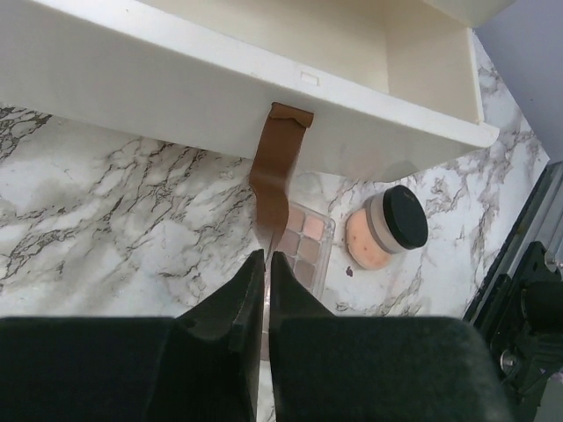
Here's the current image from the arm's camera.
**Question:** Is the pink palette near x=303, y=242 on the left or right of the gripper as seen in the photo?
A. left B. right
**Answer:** B

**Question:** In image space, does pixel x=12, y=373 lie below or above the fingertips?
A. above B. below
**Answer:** B

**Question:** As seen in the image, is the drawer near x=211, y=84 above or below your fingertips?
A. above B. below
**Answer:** A

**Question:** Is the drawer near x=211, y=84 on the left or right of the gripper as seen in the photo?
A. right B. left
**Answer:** B

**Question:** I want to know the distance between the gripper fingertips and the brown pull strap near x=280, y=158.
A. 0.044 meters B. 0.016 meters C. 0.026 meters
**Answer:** A

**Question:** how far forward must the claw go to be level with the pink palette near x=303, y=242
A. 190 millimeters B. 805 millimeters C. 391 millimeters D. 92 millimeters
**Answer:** D

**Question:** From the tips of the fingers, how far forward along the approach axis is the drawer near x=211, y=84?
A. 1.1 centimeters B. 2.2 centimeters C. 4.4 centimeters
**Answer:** C

